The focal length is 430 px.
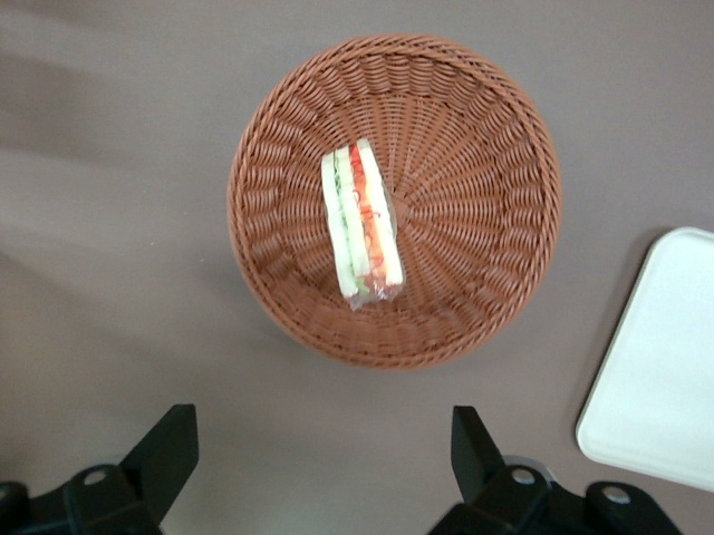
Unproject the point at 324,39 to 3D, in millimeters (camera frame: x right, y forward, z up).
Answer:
(-34, 404, 220)

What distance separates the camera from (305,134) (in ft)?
1.344

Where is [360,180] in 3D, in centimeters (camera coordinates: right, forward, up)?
(0.1, 35.2, 7.6)

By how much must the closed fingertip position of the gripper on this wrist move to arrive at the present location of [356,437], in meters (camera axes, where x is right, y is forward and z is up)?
(0.008, 0.320, -0.132)

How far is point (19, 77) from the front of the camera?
41.2cm

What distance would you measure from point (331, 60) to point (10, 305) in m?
0.418

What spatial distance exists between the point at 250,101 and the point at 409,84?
0.502 feet

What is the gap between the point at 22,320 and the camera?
0.459 m

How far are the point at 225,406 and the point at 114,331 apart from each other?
144 mm

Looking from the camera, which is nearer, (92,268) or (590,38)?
(590,38)

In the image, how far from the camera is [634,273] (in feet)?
1.461

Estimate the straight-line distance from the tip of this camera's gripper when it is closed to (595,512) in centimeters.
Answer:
9.5

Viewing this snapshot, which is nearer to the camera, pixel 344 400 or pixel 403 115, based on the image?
pixel 403 115

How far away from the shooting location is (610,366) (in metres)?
0.462

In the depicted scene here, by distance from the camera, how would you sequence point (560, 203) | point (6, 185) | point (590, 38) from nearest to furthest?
point (560, 203) → point (590, 38) → point (6, 185)

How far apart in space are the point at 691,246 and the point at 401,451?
373mm

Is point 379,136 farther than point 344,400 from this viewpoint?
No

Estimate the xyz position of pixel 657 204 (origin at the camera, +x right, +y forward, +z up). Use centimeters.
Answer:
(29.9, 43.1, 6.9)

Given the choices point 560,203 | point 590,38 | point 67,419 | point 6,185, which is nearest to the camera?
point 560,203

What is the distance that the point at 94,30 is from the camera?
404 millimetres

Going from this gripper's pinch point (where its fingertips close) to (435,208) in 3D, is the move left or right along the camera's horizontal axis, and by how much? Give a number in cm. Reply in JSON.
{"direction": "right", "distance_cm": 8.5}

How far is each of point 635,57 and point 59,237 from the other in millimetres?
593

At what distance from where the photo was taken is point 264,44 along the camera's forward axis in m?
0.405

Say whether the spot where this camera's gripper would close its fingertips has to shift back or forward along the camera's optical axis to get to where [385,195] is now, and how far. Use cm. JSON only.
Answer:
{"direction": "forward", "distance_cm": 19.3}

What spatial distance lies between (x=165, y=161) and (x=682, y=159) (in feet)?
1.669

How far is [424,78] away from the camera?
38.0 cm

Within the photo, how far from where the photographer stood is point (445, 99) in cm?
39.9
